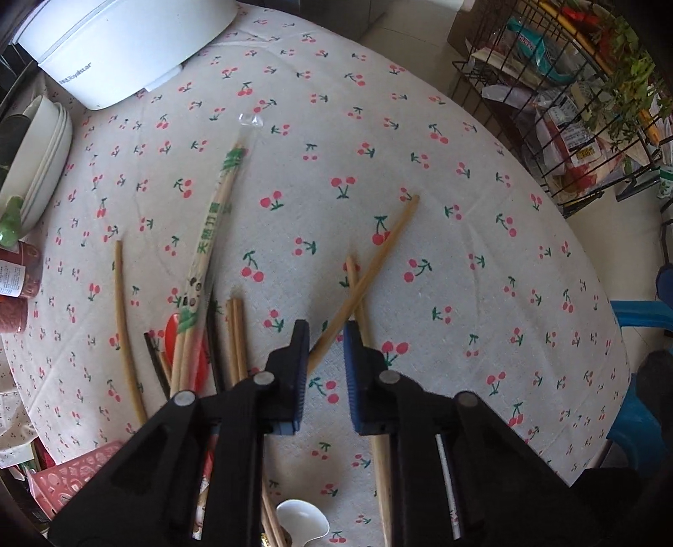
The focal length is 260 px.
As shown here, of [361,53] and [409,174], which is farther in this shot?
[361,53]

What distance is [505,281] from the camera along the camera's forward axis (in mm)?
132

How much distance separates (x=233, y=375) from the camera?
12.6 centimetres

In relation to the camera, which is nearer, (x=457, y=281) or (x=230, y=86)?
(x=457, y=281)

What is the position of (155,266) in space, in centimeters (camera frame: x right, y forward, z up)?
(-11.0, 14.1, -0.1)

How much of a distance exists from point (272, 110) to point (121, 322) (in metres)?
0.181

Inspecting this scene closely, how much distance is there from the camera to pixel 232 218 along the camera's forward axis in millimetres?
145

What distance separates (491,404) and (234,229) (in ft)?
0.630

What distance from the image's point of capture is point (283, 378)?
0.266ft

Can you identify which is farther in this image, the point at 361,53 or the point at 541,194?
the point at 361,53

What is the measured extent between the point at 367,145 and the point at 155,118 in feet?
0.598

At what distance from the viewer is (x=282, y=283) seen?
13.8 centimetres

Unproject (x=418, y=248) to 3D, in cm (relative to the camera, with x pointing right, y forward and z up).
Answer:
(5.2, 13.9, 0.9)

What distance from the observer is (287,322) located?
0.134m

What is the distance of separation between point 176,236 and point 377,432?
151mm

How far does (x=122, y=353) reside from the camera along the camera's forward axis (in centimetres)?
12.7

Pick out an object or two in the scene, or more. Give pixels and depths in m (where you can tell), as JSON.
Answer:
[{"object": "slanted wooden chopstick", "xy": [385, 252], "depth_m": 0.138}, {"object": "red spoon", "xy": [173, 333], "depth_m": 0.123}, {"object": "cherry-print tablecloth", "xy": [421, 126], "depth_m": 0.153}, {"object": "white spoon", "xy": [301, 526]}, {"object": "pink basket", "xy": [72, 476]}]

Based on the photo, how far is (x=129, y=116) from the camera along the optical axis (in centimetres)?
16.3
